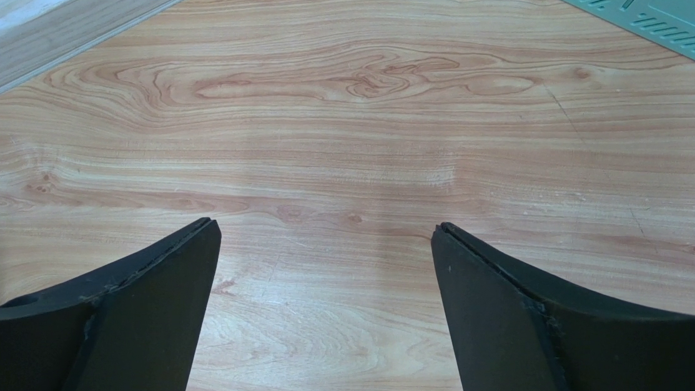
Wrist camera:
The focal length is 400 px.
1. What distance separates the surface at 512,51 from the surface at 315,328, in inches? Round it. Number only.
9
2. How far does the camera sit from the surface at 490,355, in inches? Round it. Number only.
4
3. what's the real distance the surface at 486,199 to the surface at 509,45
Answer in inches. Round it. Number only.
4
4. dist the surface at 170,376 to the surface at 293,58, in inches? Round it. Number only.
10
